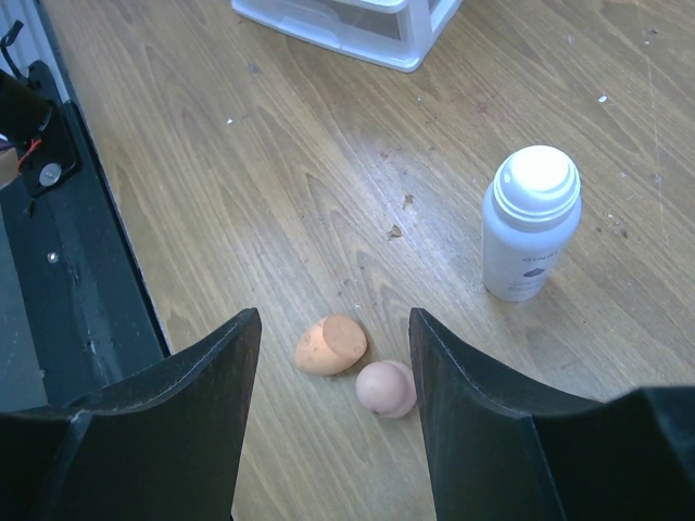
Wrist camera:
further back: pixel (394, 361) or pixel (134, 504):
pixel (394, 361)
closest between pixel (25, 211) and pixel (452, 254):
pixel (452, 254)
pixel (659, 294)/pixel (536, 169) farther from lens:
pixel (659, 294)
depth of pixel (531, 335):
29 centimetres
